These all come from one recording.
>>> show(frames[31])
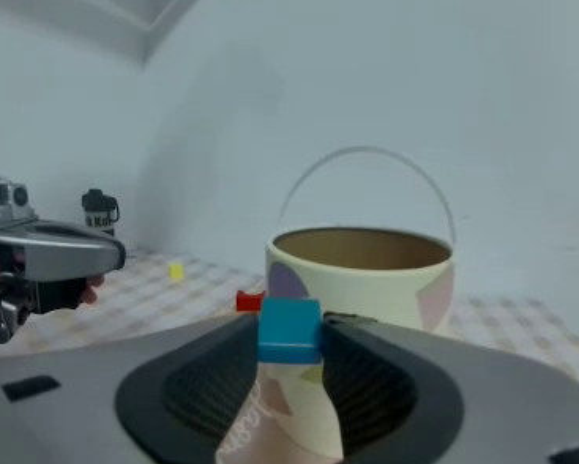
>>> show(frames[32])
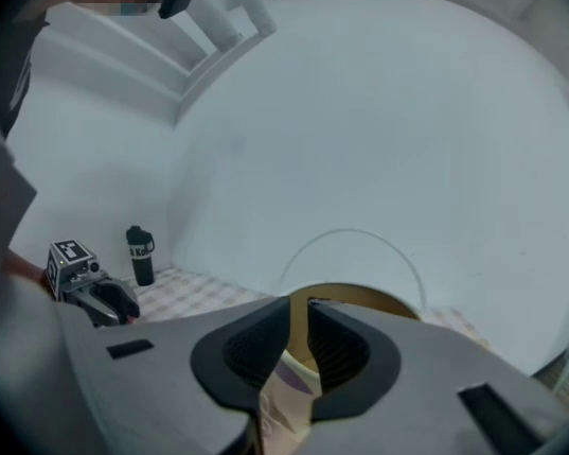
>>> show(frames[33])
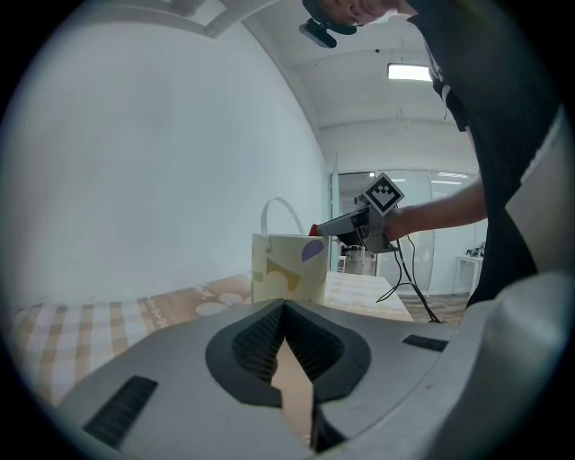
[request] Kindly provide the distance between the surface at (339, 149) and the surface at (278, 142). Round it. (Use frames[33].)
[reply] About 223 centimeters.
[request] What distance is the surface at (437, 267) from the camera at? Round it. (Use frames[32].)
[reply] Somewhere near 35 centimeters.
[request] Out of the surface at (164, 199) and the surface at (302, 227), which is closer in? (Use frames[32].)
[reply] Closer: the surface at (302, 227)
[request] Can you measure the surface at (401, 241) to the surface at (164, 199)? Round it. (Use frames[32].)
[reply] I'd say 99 centimeters.
